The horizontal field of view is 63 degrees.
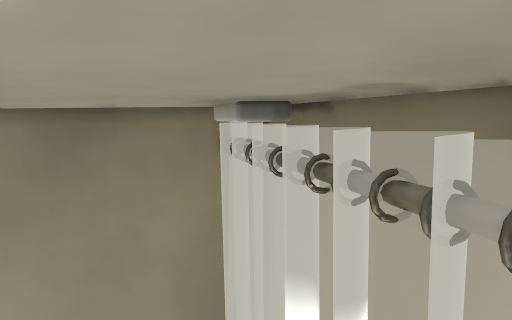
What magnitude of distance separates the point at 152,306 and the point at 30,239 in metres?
0.35

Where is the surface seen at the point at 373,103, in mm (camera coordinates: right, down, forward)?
(173, -83, 621)

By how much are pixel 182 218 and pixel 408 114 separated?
72.1cm

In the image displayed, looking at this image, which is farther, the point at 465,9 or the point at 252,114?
the point at 252,114

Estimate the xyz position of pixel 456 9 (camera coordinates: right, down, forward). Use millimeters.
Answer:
(48, -36, 100)

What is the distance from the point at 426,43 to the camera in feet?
0.49

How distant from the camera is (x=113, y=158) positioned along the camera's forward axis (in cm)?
104.9

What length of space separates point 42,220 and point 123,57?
38.71 inches

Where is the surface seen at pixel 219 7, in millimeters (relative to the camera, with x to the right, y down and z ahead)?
(-8, -34, 95)

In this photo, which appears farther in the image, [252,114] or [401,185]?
[252,114]

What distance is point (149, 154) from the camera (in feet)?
3.52

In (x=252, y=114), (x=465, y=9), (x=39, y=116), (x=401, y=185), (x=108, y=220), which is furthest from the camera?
(x=108, y=220)

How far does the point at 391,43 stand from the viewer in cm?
14.7

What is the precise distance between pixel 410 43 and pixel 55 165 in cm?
102.1

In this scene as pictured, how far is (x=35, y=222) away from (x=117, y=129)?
0.969 ft

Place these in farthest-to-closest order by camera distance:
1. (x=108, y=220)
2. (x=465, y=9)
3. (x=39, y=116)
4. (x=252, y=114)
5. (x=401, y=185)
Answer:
(x=108, y=220), (x=39, y=116), (x=252, y=114), (x=401, y=185), (x=465, y=9)

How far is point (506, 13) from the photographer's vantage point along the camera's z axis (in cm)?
10.5

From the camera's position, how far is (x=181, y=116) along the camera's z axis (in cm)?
108.3

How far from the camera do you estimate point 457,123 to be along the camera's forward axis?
45.9 cm

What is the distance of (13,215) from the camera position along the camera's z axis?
1001mm

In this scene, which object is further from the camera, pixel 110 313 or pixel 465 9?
pixel 110 313

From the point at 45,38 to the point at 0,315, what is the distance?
1.12m

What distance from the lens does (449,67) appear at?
228 millimetres
